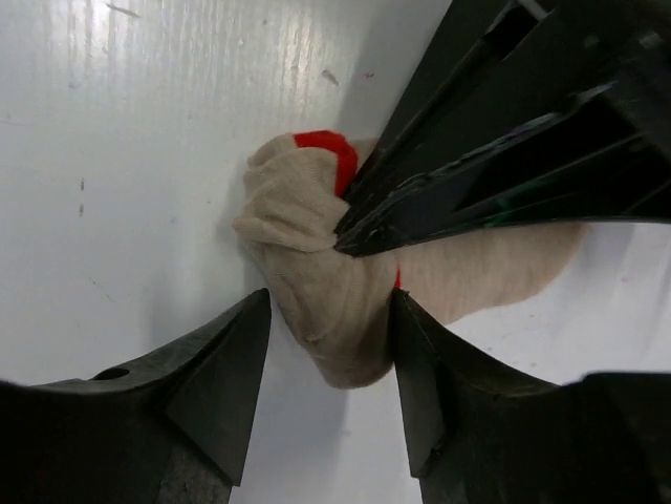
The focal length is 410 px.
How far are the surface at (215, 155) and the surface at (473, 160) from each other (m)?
approx. 0.086 metres

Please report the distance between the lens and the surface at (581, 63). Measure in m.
approx. 0.076 metres

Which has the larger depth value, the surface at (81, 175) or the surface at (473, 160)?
the surface at (81, 175)

